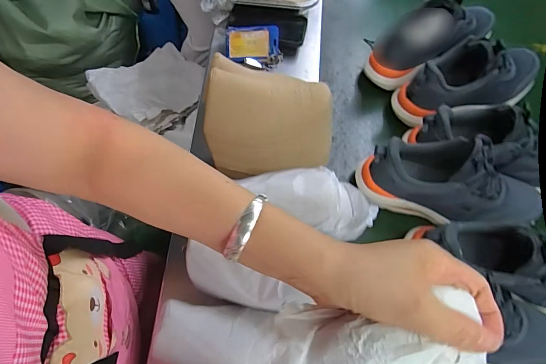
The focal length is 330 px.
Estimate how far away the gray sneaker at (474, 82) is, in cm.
61.4
